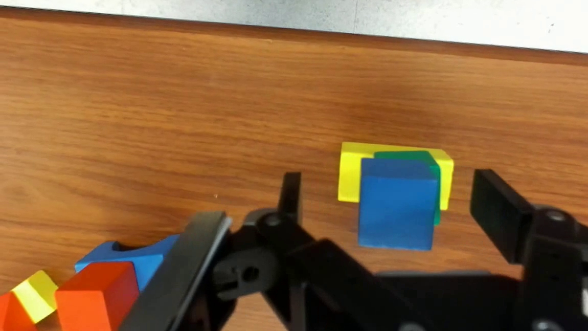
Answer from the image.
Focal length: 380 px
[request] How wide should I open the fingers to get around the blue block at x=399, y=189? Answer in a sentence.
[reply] The true width of the blue block at x=399, y=189 is 3.3 cm.
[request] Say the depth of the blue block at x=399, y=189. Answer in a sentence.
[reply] In this image, the depth of the blue block at x=399, y=189 is roughly 16.2 cm.
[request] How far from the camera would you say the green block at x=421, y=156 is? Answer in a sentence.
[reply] The camera sees the green block at x=421, y=156 at a depth of 19.9 cm.
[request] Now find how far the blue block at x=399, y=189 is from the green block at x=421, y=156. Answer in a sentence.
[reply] From the green block at x=421, y=156 to the blue block at x=399, y=189 it is 4.3 cm.
